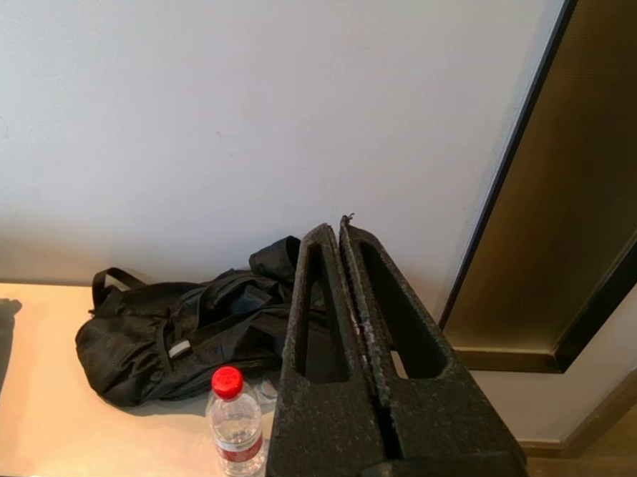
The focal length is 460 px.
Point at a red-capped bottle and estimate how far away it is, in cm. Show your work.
Pixel: (236, 422)
Opposite edges: (212, 429), (262, 415)
Span in the image = √((262 - 212)² + (429 - 415)²) = 52 px
Actual span ≈ 5.7 cm
Depth = focal length · actual span / span in the image = 460 · 5.7 / 52 = 50.4 cm
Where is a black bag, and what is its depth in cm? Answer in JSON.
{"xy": [180, 336], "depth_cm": 66.9}
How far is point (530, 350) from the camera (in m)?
1.00
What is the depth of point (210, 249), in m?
0.76
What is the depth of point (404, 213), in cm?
68.3
